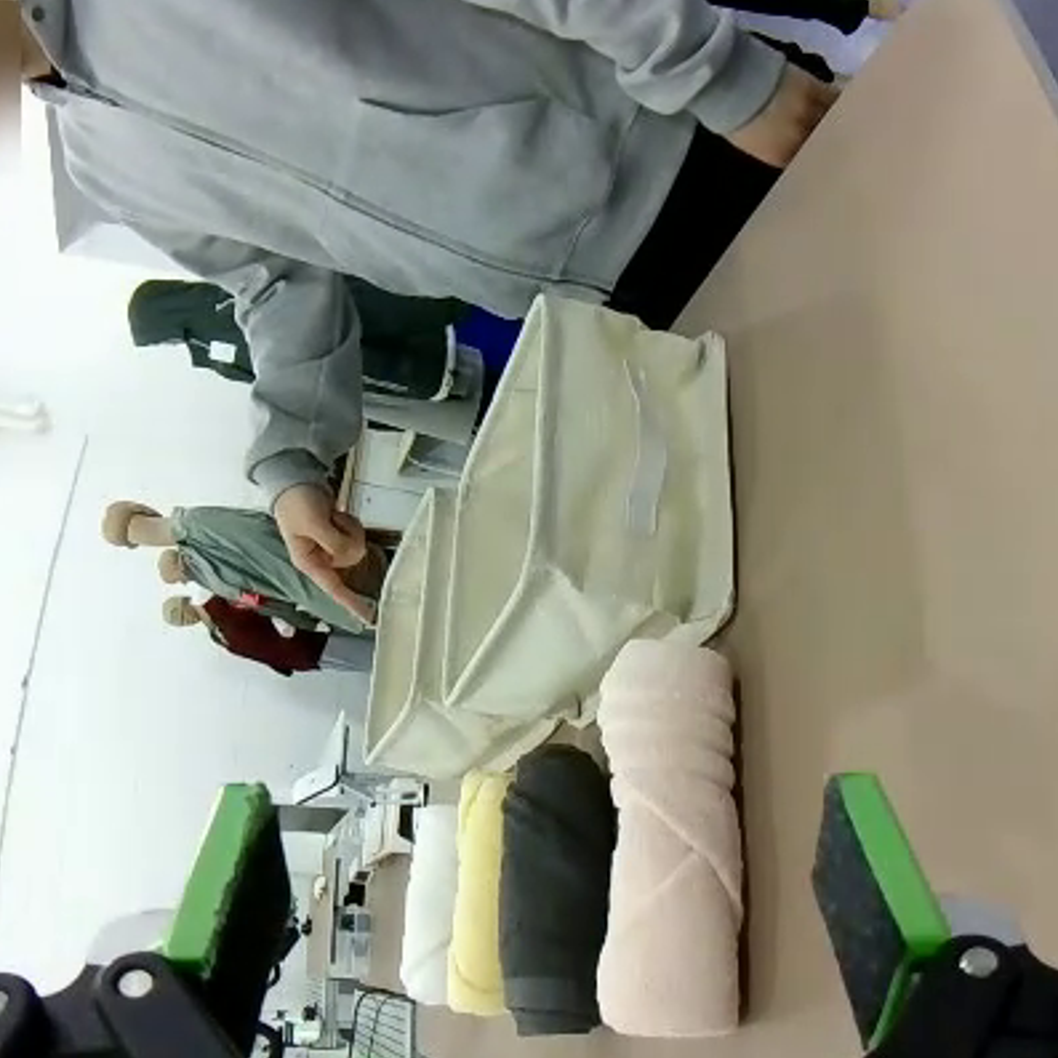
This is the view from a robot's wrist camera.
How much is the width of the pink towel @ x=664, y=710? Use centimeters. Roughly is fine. Close to 6 centimeters.
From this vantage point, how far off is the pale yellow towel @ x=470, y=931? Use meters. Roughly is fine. I'd estimate 0.79 meters.
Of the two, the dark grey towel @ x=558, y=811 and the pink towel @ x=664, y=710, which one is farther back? The dark grey towel is further.
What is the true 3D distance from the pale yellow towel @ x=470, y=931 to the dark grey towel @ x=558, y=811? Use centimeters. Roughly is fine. Close to 21 centimeters.
